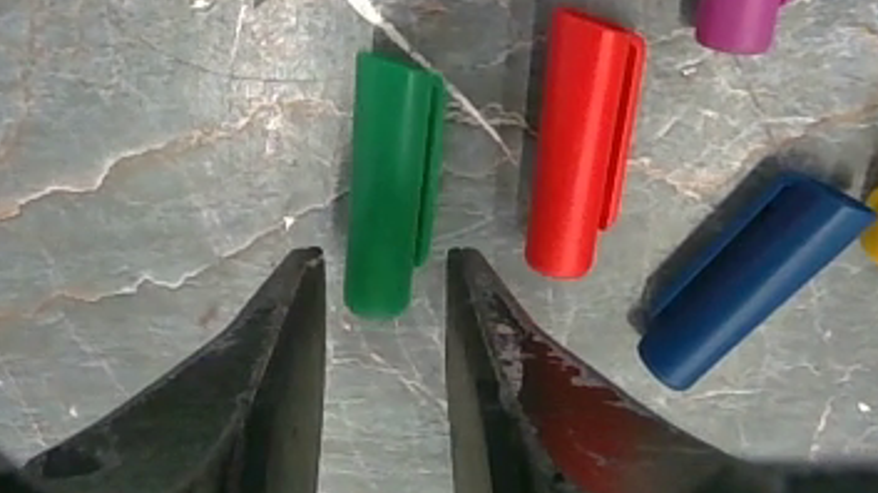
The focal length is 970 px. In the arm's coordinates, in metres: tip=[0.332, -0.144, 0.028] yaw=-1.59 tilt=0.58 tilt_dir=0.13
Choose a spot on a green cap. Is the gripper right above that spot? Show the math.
Green cap: pixel (396, 148)
Spot straight below the gripper: (386, 255)
Error right in the image ≈ 0.002 m
Error up in the image ≈ 0.018 m
Image right, in the arm's axes = (cos(yaw), sin(yaw)) = (cos(-1.59), sin(-1.59)) = (-0.019, -1.000)
Image up, in the arm's axes = (-sin(yaw), cos(yaw)) = (1.000, -0.019)
Move = error right × image right + error up × image up = 0.002 × (-0.019, -1.000) + 0.018 × (1.000, -0.019) = (0.018, -0.002) m
Goal = tip + move = (0.332, -0.144) + (0.018, -0.002) = (0.350, -0.146) m
Length of the move = √(0.018² + (-0.002)²) = 0.018 m
Lined up (within 0.02 m)? 0.018 < 0.02, so yes
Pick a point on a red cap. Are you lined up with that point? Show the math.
Red cap: pixel (595, 58)
Spot straight below the gripper: (386, 255)
Error right in the image ≈ 0.030 m
Error up in the image ≈ 0.034 m
Image right, in the arm's axes = (cos(yaw), sin(yaw)) = (cos(-1.59), sin(-1.59)) = (-0.019, -1.000)
Image up, in the arm's axes = (-sin(yaw), cos(yaw)) = (1.000, -0.019)
Move = error right × image right + error up × image up = 0.030 × (-0.019, -1.000) + 0.034 × (1.000, -0.019) = (0.033, -0.031) m
Goal = tip + move = (0.332, -0.144) + (0.033, -0.031) = (0.365, -0.175) m
Length of the move = √(0.033² + (-0.031)²) = 0.045 m
Lined up (within 0.02 m)? 0.045 ≥ 0.02, so no
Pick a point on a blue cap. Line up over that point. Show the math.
Blue cap: pixel (799, 222)
Spot straight below the gripper: (386, 255)
Error right in the image ≈ 0.062 m
Error up in the image ≈ 0.008 m
Image right, in the arm's axes = (cos(yaw), sin(yaw)) = (cos(-1.59), sin(-1.59)) = (-0.019, -1.000)
Image up, in the arm's axes = (-sin(yaw), cos(yaw)) = (1.000, -0.019)
Move = error right × image right + error up × image up = 0.062 × (-0.019, -1.000) + 0.008 × (1.000, -0.019) = (0.007, -0.062) m
Goal = tip + move = (0.332, -0.144) + (0.007, -0.062) = (0.339, -0.206) m
Length of the move = √(0.007² + (-0.062)²) = 0.062 m
Lined up to begin with (within 0.02 m)? 0.062 ≥ 0.02, so no
